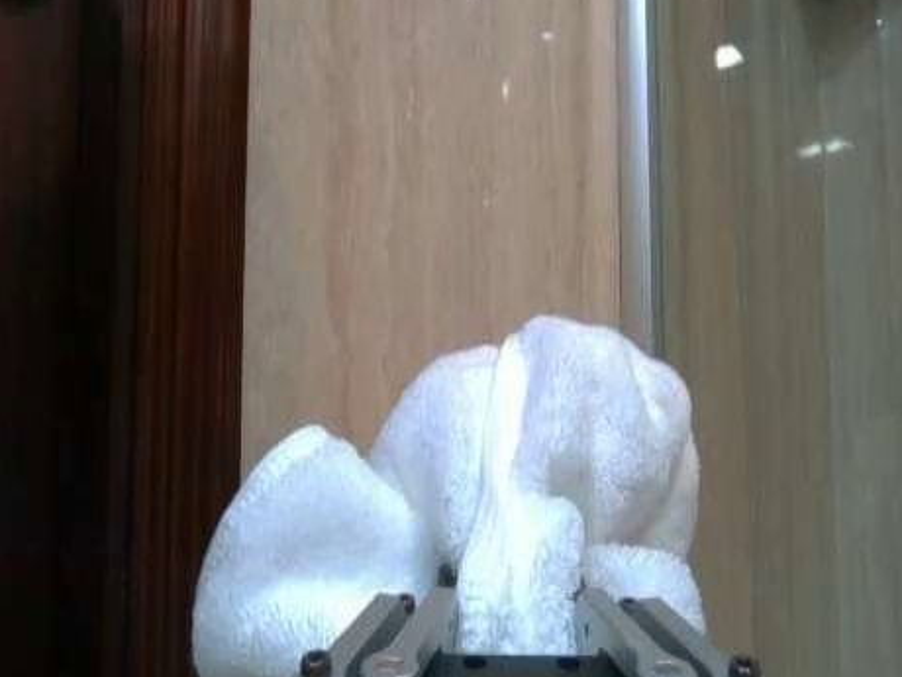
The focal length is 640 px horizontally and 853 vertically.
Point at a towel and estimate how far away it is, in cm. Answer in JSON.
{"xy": [534, 462], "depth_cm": 20.0}
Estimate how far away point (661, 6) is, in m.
0.834
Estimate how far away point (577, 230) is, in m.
0.745
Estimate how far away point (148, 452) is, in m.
0.395
